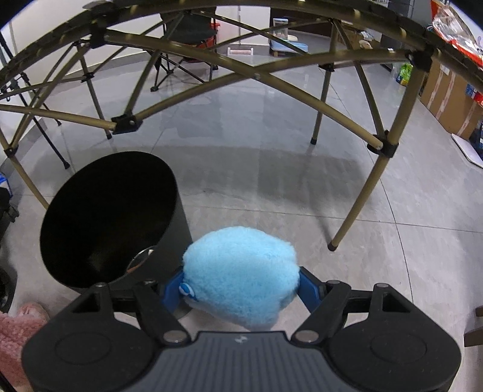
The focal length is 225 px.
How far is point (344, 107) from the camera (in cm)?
95.4
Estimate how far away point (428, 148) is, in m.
0.835
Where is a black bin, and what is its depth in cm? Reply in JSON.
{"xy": [109, 217], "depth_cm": 36.8}
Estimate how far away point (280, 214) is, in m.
0.572
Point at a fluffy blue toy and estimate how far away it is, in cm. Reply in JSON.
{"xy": [240, 275], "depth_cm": 11.7}
